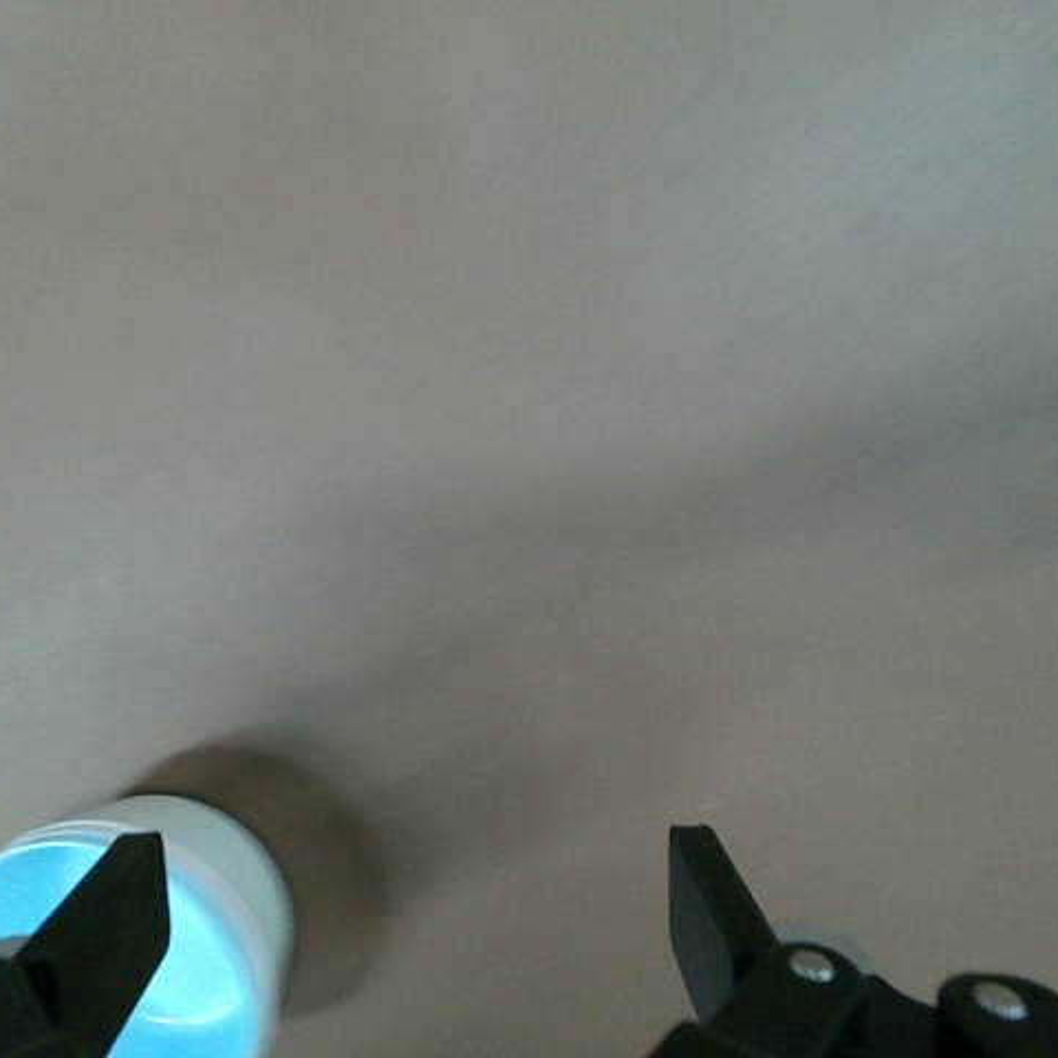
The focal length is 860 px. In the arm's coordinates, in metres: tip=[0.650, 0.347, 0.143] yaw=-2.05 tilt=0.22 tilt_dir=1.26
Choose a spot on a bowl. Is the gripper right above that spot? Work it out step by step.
Bowl: pixel (212, 966)
Going straight down, the gripper lands at: (527, 637)
Gap right in the picture ≈ -0.096 m
Gap up in the picture ≈ -0.099 m
Picture right, in the arm's axes = (cos(yaw), sin(yaw)) = (cos(-2.05), sin(-2.05)) = (-0.461, -0.887)
Picture up, in the arm's axes = (-sin(yaw), cos(yaw)) = (0.887, -0.461)
Move = gap right × picture right + gap up × picture up = -0.096 × (-0.461, -0.887) + (-0.099) × (0.887, -0.461) = (-0.044, 0.131) m
Goal = tip + move = (0.650, 0.347) + (-0.044, 0.131) = (0.606, 0.478) m
Distance to move = √((-0.044)² + 0.131²) = 0.138 m
Lined up (within 0.02 m)? 0.138 ≥ 0.02, so no
